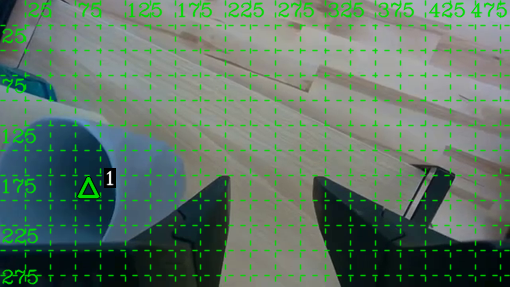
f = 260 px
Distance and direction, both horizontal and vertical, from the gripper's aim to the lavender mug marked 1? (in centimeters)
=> left 14.1 / down 4.9
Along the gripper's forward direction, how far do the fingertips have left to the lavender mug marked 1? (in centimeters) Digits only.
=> 8.1
